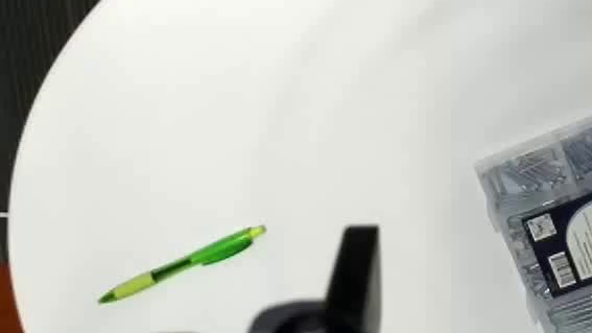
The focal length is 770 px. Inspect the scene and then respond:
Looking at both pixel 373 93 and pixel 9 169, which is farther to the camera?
pixel 9 169

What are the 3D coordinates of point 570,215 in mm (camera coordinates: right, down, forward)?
(204, 37, 547)

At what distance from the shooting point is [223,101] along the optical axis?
21.76 inches

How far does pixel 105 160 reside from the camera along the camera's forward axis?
581 millimetres

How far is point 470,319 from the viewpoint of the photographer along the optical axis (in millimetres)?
588

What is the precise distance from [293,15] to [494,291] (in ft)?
0.843

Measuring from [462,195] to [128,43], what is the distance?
25.4 centimetres

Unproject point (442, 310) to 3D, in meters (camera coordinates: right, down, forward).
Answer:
(0.114, 0.113, 0.589)

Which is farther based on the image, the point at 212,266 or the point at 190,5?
the point at 212,266

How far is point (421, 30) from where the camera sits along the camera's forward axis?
51.7 centimetres

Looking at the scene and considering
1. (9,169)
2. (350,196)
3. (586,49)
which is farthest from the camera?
(9,169)

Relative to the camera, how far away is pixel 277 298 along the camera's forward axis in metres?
0.603

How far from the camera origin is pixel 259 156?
0.564m

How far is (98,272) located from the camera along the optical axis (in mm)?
617

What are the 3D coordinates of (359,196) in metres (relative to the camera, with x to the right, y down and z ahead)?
(0.047, 0.022, 0.565)

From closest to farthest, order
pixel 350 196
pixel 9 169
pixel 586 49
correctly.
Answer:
pixel 586 49 → pixel 350 196 → pixel 9 169

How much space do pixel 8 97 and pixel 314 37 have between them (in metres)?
1.011

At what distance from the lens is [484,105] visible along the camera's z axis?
0.528 metres

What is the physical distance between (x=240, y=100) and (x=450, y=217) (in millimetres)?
174

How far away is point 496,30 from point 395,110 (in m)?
0.090

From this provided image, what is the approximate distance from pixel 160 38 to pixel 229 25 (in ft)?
0.156

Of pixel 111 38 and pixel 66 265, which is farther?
pixel 66 265

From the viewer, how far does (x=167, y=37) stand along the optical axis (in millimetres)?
542
